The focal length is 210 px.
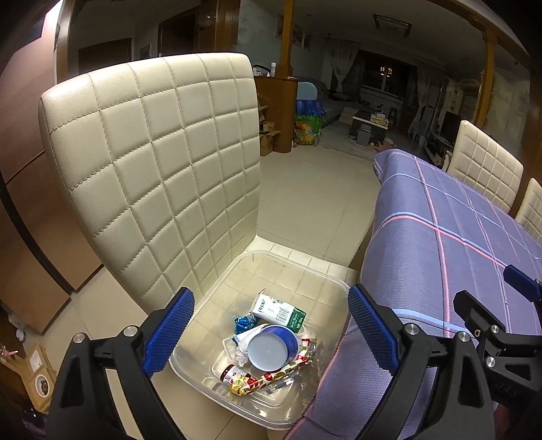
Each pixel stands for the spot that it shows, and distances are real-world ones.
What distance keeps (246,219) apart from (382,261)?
1.195ft

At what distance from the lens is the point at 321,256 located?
118.5 cm

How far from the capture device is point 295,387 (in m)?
0.325

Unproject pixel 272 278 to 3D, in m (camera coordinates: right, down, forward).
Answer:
(0.002, 0.103, 0.434)

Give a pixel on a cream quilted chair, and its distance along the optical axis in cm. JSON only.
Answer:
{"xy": [152, 162], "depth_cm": 23.2}

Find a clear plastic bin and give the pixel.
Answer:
[314,281]

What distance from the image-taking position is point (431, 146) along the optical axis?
2933 millimetres

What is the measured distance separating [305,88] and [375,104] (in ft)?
11.981

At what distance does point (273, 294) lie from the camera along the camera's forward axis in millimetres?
450

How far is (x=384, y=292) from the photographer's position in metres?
0.186

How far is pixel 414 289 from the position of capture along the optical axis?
0.169 meters

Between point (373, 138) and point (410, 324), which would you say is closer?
point (410, 324)

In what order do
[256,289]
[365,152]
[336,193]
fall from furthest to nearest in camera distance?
[365,152] → [336,193] → [256,289]

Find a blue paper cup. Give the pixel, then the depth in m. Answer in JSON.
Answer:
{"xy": [271, 348], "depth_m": 0.333}

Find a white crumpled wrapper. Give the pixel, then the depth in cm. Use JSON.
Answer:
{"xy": [242, 345], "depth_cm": 34.3}

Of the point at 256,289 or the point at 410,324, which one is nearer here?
the point at 410,324

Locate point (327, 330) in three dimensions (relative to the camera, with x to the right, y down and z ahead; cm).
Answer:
(12.1, 21.8, 40.2)

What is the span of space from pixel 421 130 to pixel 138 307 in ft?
18.479

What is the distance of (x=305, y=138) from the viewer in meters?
2.369

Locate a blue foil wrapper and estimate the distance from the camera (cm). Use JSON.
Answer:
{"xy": [244, 322], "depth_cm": 39.5}

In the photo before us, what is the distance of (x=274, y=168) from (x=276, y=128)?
511 mm

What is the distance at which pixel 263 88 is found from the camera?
1.818 m

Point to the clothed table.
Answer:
(474, 237)
